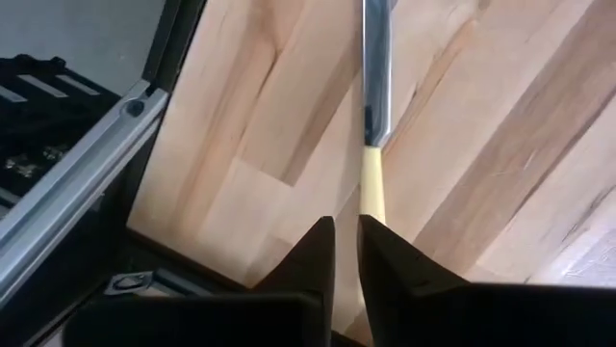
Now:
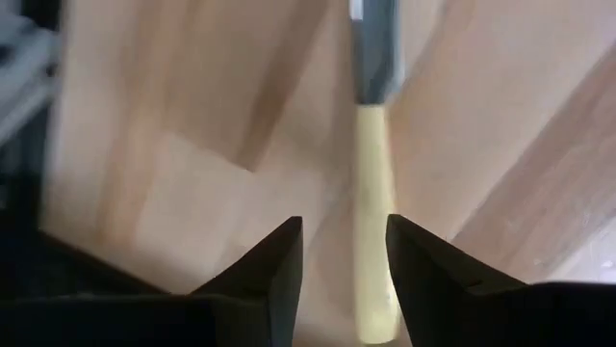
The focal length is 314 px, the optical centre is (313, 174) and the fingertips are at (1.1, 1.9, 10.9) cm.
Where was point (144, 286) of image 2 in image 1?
[202, 270]
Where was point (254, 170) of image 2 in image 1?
[294, 185]
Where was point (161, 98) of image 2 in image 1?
[234, 136]
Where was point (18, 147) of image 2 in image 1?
[123, 171]
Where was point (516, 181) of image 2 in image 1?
[458, 194]
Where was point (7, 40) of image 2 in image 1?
[138, 98]
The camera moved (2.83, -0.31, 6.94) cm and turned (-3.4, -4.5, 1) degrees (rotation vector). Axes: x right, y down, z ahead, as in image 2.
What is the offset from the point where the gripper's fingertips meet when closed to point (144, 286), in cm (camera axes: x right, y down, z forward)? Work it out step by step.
In image 1: (202, 270)
Lens distortion: small
Corrected for the turn = (202, 270) rotated by (3.4, 4.5, -1) degrees = (232, 250)
Disparity in x = 232 - 144 = 88 px
Pixels from centre = 232 - 313 = -81 px
Depth = (focal length · move right - pixels from centre · move ahead) / disparity = (314 · 2.83 - (-81) · 6.94) / 88 = (888.62 - (-562.14)) / 88 = 1450.76 / 88 = 16.5 cm
Right of the camera = (x - centre x) · depth / focal length = (144 - 313) · 16.5 / 314 = -8.9 cm
Down from the camera = (y - centre y) · depth / focal length = (286 - 174) · 16.5 / 314 = 5.9 cm
From the fingertips = (right, down, depth) - fingertips = (-8.9, 5.9, 16.5) - (1.1, 1.9, 10.9) = (-10.0, 4.0, 5.6) cm
Between the fingers? no
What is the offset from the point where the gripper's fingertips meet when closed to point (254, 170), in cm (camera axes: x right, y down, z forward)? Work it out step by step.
In image 1: (294, 185)
Lens distortion: small
Corrected for the turn = (294, 185) rotated by (3.4, 4.5, -1) degrees = (319, 166)
Disparity in x = 319 - 254 = 65 px
Pixels from centre = 319 - 313 = 6 px
Depth = (focal length · move right - pixels from centre · move ahead) / disparity = (314 · 2.83 - 6 · 6.94) / 65 = (888.62 - 41.64) / 65 = 846.98 / 65 = 13.0 cm
Right of the camera = (x - centre x) · depth / focal length = (254 - 313) · 13.0 / 314 = -2.4 cm
Down from the camera = (y - centre y) · depth / focal length = (170 - 174) · 13.0 / 314 = -0.2 cm
From the fingertips = (right, down, depth) - fingertips = (-2.4, -0.2, 13.0) - (1.1, 1.9, 10.9) = (-3.5, -2.1, 2.1) cm
Between the fingers? no
